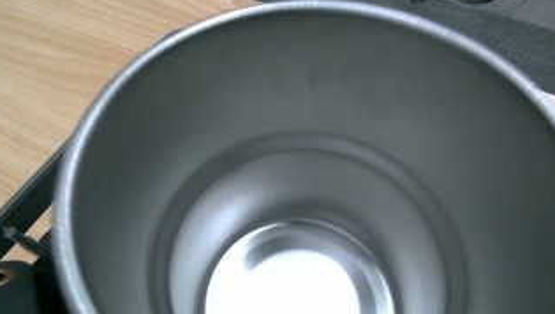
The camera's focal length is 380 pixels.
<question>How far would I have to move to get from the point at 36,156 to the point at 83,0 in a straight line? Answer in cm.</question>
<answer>The distance is about 14.8 cm.</answer>
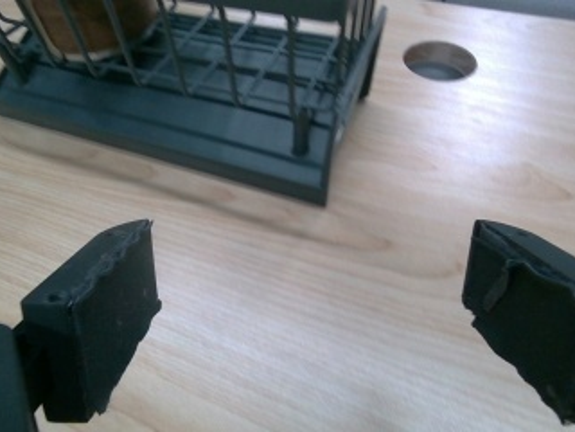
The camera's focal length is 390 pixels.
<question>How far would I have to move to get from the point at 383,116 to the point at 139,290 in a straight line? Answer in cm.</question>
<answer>The distance is about 19.8 cm.</answer>
